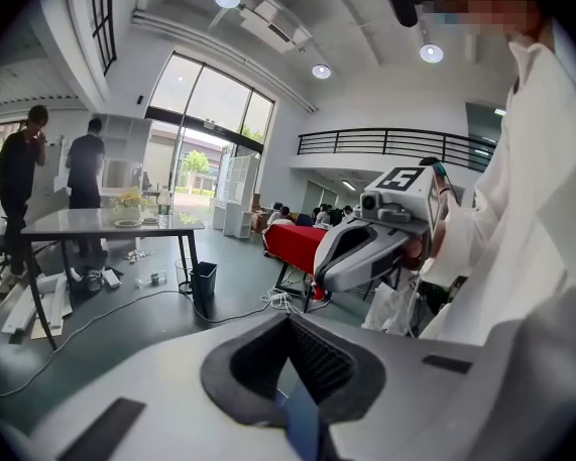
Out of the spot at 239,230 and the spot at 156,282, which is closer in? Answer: spot at 156,282
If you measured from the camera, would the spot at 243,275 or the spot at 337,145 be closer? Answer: spot at 243,275
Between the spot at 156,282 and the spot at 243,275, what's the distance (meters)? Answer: 1.02
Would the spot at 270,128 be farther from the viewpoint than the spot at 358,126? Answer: yes
